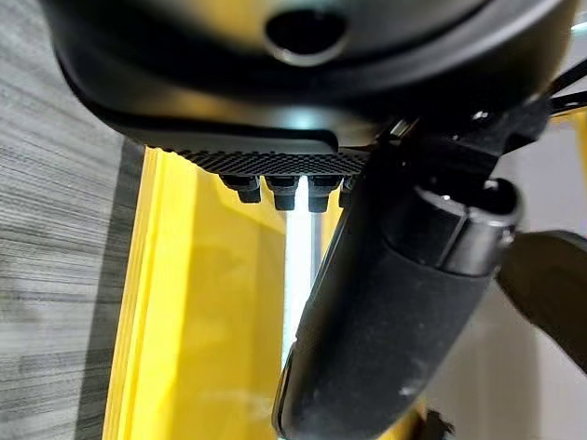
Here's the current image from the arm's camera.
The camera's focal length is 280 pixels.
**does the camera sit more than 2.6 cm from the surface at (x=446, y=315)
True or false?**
True

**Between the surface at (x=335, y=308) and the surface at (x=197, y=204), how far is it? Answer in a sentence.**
The vector from the surface at (x=197, y=204) to the surface at (x=335, y=308) has a length of 55.8 cm.

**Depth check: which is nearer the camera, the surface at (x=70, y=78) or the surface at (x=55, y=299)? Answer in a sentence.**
Checking the surface at (x=70, y=78) against the surface at (x=55, y=299), the one with less depth is the surface at (x=70, y=78).

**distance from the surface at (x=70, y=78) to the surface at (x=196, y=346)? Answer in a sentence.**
A string stretched from the surface at (x=70, y=78) to the surface at (x=196, y=346) would measure 56.9 cm.

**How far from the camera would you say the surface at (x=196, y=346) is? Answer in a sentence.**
Seen from the camera, the surface at (x=196, y=346) lies at a depth of 53.9 cm.

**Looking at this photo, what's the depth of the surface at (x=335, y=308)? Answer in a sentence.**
The camera depth at the surface at (x=335, y=308) is 7.2 cm.

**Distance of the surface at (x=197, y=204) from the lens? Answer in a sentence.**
The surface at (x=197, y=204) is at a depth of 58.6 cm.

